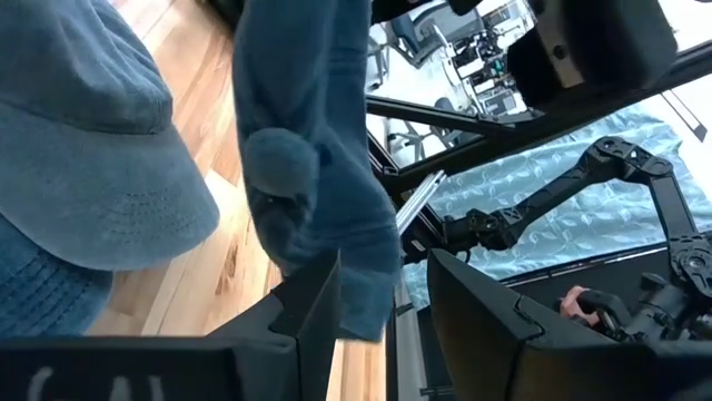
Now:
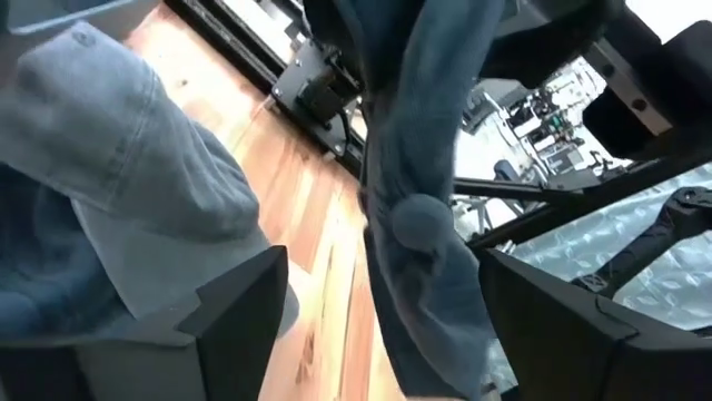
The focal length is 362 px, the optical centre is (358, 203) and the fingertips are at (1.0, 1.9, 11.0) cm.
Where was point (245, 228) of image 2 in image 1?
[154, 122]
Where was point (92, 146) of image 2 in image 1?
out of view
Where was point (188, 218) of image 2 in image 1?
[73, 98]
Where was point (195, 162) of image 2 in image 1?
[78, 29]
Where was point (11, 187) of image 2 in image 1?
out of view
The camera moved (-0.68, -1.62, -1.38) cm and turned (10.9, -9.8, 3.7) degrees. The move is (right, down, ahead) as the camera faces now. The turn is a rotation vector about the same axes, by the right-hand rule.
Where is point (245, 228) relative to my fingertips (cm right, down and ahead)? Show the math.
Same point in image 1: (154, 122)
Lens distortion: small
With the camera's turn undone = (154, 122) rotated by (-10.9, 9.8, -3.7) degrees = (230, 206)
Parallax in y = 206 − 228 = -22 px
Pixels from centre = 206 − 203 = 3 px
Depth = (focal length × move down − pixels from centre × move ahead) / parallax = (362 × (-1.62) − 3 × (-1.38)) / (-22) = (-586.44 − (-4.14)) / (-22) = -582.3 / (-22) = 26.5 cm
Right of the camera = (x − centre x) × depth / focal length = (245 − 358) × 26.5 / 362 = -8.3 cm
Down from the camera = (y − centre y) × depth / focal length = (228 − 203) × 26.5 / 362 = 1.8 cm
From the fingertips = (right, down, depth) − fingertips = (-8.3, 1.8, 26.5) − (1.0, 1.9, 11.0) = (-9.3, -0.1, 15.5) cm
Would the fingertips close on that exact spot? no
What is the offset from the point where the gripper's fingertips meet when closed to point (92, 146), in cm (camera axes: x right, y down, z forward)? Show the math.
Same point in image 1: out of view, so can't triangulate
Depth by eye ≈ 17.5 cm
Right of the camera ≈ -13.1 cm
Down from the camera ≈ -2.8 cm
From the fingertips = (right, down, depth) − fingertips = (-13.1, -2.8, 17.5) − (1.0, 1.9, 11.0) = (-14.1, -4.7, 6.5) cm
Would the fingertips close on that exact spot? no
